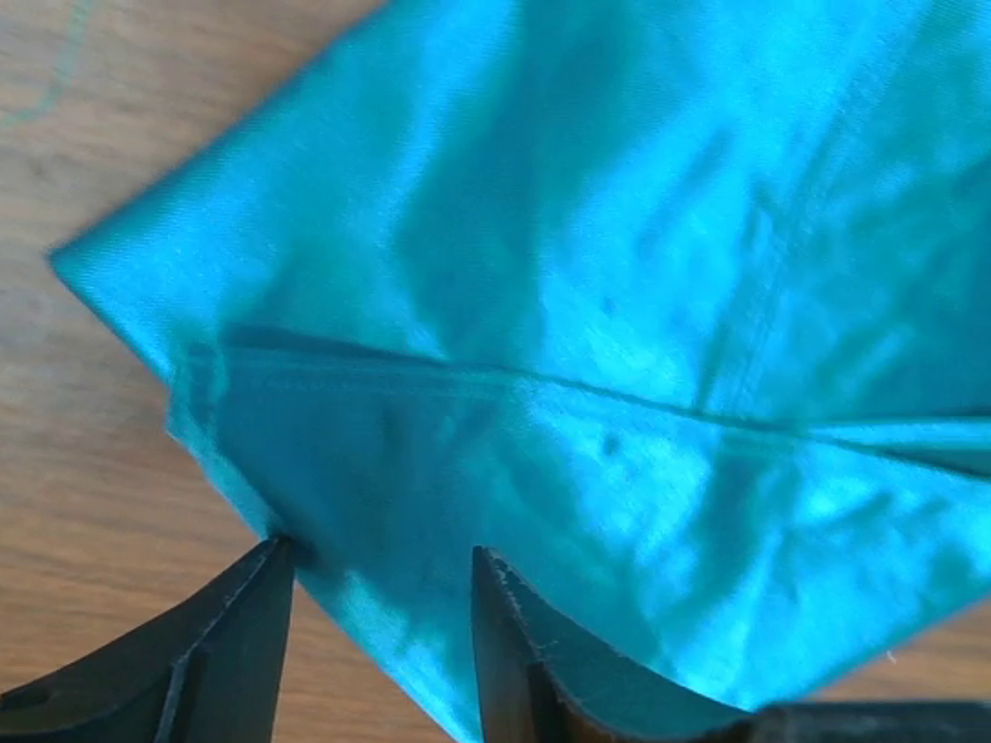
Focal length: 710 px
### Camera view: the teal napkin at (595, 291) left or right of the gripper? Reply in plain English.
I'd say right.

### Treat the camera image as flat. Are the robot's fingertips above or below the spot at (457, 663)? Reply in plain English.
The robot's fingertips appear above the spot at (457, 663) in the camera image.

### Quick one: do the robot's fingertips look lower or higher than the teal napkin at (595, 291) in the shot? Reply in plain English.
The robot's fingertips are lower in the shot.

